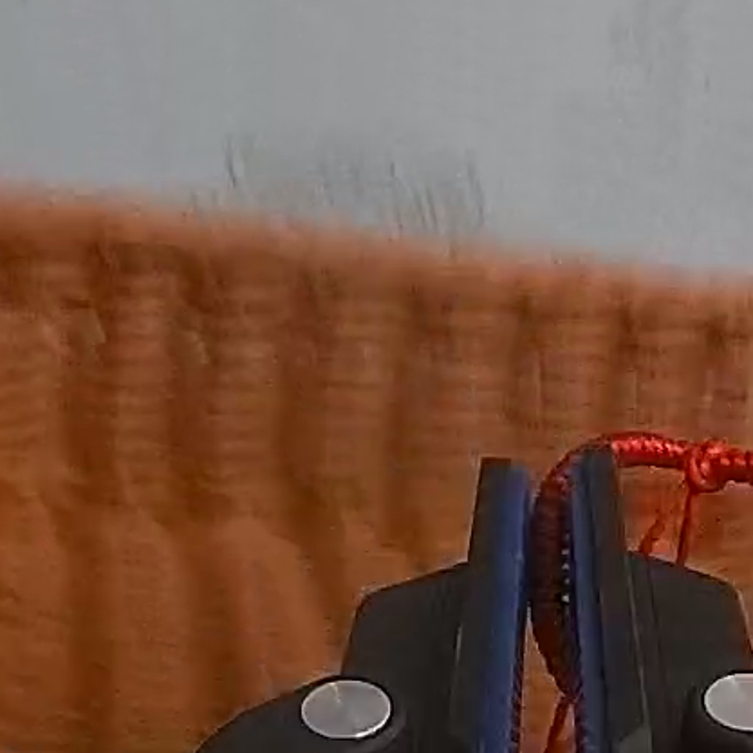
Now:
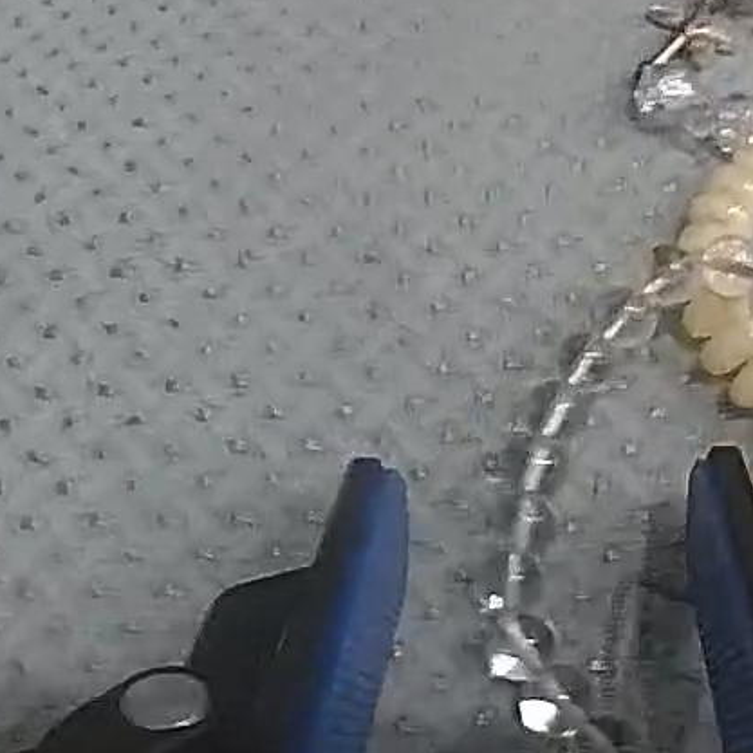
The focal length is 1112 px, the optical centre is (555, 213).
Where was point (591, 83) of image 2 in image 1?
out of view
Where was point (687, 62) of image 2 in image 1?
out of view
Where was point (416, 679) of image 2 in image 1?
out of view
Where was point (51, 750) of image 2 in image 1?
on the gripper
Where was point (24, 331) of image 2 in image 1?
out of view
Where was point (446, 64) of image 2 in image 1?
out of view
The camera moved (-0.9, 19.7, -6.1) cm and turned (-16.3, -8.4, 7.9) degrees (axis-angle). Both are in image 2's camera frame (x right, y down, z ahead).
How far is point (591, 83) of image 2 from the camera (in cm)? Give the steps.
In image 1: out of view, so can't triangulate
Estimated depth ≈ 17.6 cm
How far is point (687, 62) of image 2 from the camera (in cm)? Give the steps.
In image 1: out of view, so can't triangulate
Estimated depth ≈ 18.2 cm
